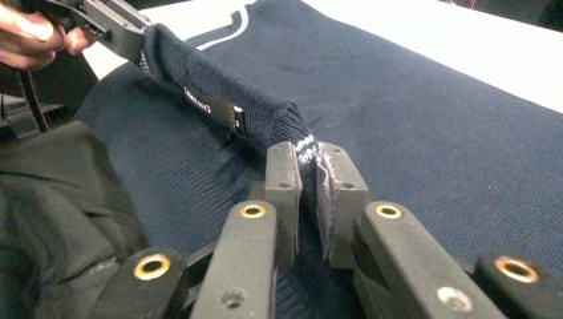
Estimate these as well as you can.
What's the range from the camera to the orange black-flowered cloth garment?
I don't see the orange black-flowered cloth garment anywhere in the frame.
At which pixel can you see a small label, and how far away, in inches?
(206, 103), 7.1 inches
